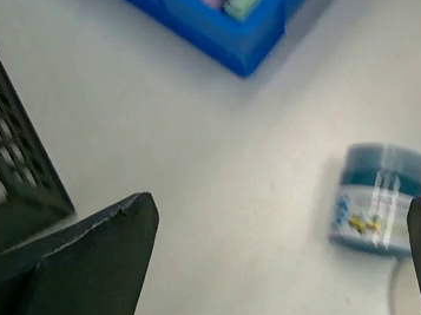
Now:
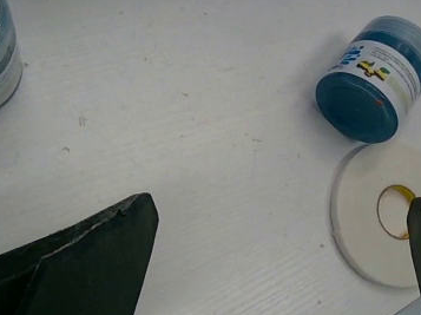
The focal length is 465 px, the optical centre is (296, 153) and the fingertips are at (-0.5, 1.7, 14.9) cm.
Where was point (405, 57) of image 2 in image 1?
[387, 188]
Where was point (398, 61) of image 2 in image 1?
[382, 198]
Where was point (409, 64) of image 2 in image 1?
[395, 192]
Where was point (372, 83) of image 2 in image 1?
[368, 238]
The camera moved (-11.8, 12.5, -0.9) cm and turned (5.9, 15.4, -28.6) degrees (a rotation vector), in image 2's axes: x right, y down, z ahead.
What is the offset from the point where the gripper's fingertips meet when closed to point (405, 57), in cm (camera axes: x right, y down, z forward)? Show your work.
Match in image 1: (387, 188)
Lens distortion: small
Without the rotation = (387, 188) rotated by (-5.9, -15.4, 28.6) degrees = (226, 243)
Shift in y = 243 - 57 = 186 px
Pixels from centre = 243 - 153 = 90 px
Depth = (focal length × move down - pixels from centre × move ahead) / shift = (465 × 12.5 - 90 × (-0.9)) / 186 = (5812.5 - (-81)) / 186 = 5893.5 / 186 = 31.7 cm
Right of the camera = (x - centre x) × depth / focal length = (405 - 296) × 31.7 / 465 = 7.4 cm
Down from the camera = (y - centre y) × depth / focal length = (57 - 153) × 31.7 / 465 = -6.5 cm
Offset = (right, down, depth) - fingertips = (7.4, -6.5, 31.7) - (-0.5, 1.7, 14.9) = (7.9, -8.2, 16.8) cm
Between the fingers? no
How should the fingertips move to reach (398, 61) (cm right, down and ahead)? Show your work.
Match in image 1: (382, 198)
Lens distortion: small
Without the rotation = (382, 198) rotated by (-5.9, -15.4, 28.6) degrees = (217, 250)
Shift in y = 250 - 61 = 189 px
Pixels from centre = 250 - 153 = 97 px
Depth = (focal length × move down - pixels from centre × move ahead) / shift = (465 × 12.5 - 97 × (-0.9)) / 189 = (5812.5 - (-87.3)) / 189 = 5899.8 / 189 = 31.2 cm
Right of the camera = (x - centre x) × depth / focal length = (398 - 296) × 31.2 / 465 = 6.8 cm
Down from the camera = (y - centre y) × depth / focal length = (61 - 153) × 31.2 / 465 = -6.2 cm
Offset = (right, down, depth) - fingertips = (6.8, -6.2, 31.2) - (-0.5, 1.7, 14.9) = (7.3, -7.9, 16.3) cm
Between the fingers? no
